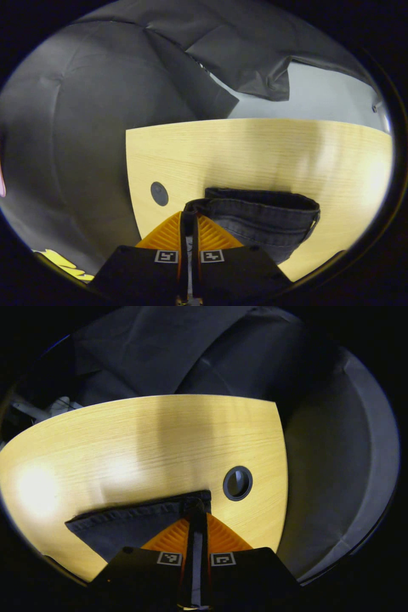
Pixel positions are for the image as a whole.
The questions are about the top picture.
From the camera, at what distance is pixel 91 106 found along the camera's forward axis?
212mm

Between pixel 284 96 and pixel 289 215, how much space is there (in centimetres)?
87.8

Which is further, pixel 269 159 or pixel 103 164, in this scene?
pixel 103 164

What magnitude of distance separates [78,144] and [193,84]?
47.7 centimetres

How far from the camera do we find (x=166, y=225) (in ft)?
0.33

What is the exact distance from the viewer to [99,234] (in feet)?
0.70

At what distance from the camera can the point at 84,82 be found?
0.586 ft

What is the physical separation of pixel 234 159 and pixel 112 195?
29.9cm

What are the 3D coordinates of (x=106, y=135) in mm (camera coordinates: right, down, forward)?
(-220, -49, 254)

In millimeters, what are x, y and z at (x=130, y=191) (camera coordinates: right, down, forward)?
(-193, 118, 312)

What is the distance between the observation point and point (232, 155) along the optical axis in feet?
0.55

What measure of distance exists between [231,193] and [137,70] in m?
0.40

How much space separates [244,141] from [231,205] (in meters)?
0.09

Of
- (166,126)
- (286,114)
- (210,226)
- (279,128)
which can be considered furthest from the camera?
(286,114)

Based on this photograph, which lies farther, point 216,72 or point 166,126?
point 216,72

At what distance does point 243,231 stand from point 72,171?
0.33 m

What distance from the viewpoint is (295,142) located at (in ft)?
0.41

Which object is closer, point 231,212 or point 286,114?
point 231,212

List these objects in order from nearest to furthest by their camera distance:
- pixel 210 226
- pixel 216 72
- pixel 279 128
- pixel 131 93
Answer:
pixel 210 226
pixel 279 128
pixel 131 93
pixel 216 72

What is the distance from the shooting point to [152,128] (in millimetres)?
251

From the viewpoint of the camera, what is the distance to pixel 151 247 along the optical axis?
0.222ft

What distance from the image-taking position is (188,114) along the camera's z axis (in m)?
0.45

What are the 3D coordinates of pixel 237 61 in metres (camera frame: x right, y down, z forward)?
(0.189, -0.534, 0.545)
